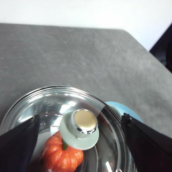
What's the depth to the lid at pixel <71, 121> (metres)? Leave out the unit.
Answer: 0.247
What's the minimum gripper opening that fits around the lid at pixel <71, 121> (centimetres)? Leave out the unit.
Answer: 6.0
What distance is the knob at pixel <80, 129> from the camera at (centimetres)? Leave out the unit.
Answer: 24.1
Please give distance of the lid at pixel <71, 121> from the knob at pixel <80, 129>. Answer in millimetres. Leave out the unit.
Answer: 18
